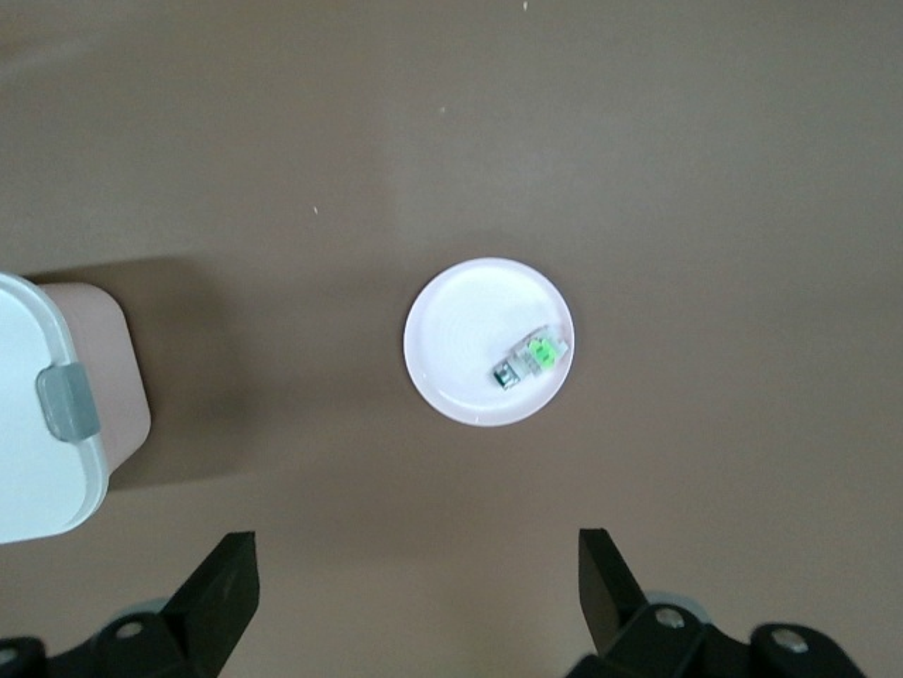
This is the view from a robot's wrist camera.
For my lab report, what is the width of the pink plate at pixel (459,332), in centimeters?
18.5 centimeters

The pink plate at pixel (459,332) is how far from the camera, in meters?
0.602 meters

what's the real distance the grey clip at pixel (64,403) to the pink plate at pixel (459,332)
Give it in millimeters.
369 millimeters

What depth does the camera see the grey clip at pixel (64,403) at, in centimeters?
45.1 centimeters

